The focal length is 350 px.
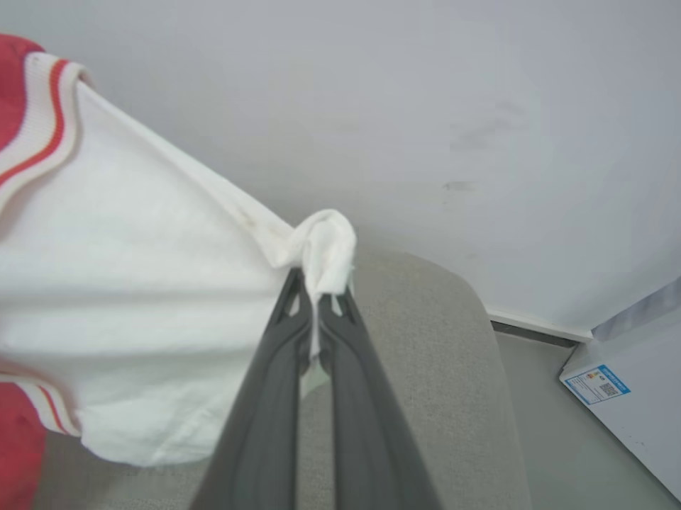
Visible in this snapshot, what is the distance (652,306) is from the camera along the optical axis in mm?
759

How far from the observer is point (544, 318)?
33.20 inches

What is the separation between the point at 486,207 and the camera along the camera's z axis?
2.008ft

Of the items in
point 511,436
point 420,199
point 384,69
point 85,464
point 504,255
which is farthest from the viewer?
point 504,255

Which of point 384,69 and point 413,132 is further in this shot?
point 413,132

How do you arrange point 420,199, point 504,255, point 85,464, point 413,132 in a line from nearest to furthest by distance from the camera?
point 85,464 → point 413,132 → point 420,199 → point 504,255

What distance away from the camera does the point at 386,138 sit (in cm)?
52.9

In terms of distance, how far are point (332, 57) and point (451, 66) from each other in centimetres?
15.4

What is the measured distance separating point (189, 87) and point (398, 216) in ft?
1.316

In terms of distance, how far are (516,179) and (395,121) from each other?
0.722 ft

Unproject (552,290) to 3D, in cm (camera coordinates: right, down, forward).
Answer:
(44.7, 7.4, 76.3)

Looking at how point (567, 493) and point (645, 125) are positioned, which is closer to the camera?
point (645, 125)

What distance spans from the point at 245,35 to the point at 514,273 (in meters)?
0.648

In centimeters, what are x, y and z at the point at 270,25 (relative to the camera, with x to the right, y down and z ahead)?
(-8.8, -29.1, 42.4)

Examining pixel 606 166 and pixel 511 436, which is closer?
pixel 511 436

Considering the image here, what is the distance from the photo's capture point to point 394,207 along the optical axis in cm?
62.8

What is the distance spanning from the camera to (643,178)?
550 millimetres

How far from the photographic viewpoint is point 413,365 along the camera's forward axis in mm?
365

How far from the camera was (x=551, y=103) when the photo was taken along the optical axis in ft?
1.559

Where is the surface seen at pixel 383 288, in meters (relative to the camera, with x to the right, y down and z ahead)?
(0.050, 0.040, 0.417)

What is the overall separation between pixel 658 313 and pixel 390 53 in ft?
2.447

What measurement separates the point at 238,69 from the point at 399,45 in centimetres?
21.7

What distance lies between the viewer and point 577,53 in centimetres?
42.8
